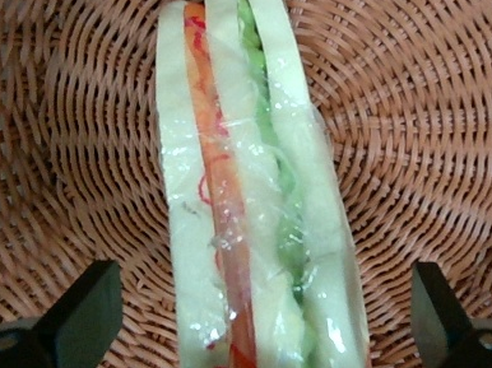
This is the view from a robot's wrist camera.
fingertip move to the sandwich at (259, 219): left: 0.001 metres, then up: 0.027 metres, then back: 0.024 metres
